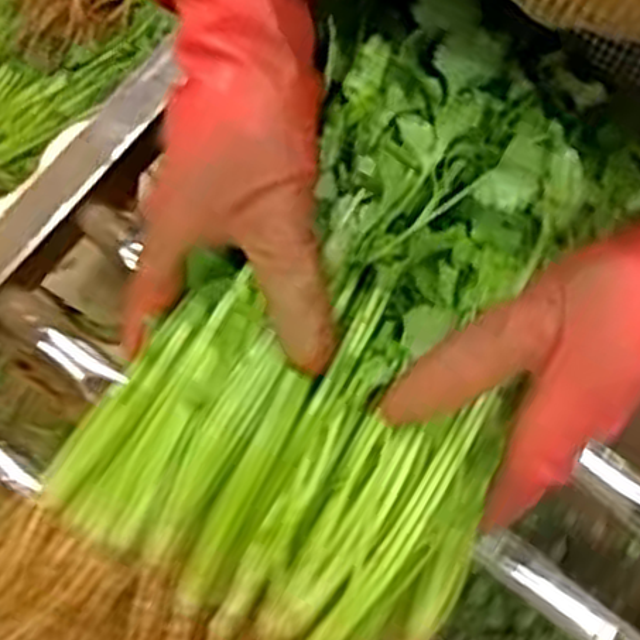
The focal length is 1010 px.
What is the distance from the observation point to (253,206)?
368 mm

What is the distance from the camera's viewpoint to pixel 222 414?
1.244ft

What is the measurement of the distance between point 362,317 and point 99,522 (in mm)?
126

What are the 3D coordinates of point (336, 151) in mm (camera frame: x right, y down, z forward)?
(7, -65, 390)

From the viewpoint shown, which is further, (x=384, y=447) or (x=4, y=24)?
(x=4, y=24)

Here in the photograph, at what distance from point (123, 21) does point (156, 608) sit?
0.651m

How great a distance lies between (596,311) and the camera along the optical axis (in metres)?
0.339

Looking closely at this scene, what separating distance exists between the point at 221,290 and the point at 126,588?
0.118m

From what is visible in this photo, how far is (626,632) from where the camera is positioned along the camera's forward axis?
465 mm

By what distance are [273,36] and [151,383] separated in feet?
0.451

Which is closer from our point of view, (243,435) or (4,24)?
(243,435)

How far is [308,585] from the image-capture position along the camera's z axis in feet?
1.178

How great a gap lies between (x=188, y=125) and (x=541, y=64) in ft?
0.506

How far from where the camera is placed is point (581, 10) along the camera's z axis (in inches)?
12.24

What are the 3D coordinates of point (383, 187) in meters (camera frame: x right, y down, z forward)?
(0.024, -0.049, 0.376)

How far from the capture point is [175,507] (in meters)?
0.376

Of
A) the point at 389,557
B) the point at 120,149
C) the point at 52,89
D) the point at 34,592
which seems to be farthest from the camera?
the point at 52,89

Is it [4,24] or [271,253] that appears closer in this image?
[271,253]

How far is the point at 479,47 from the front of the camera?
1.302 feet

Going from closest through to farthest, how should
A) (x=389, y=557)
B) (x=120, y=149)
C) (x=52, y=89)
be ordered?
(x=389, y=557)
(x=120, y=149)
(x=52, y=89)

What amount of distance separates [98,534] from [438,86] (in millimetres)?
215

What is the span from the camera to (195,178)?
0.374 m

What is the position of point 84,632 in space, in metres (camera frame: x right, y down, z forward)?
(-0.087, 0.116, 0.382)
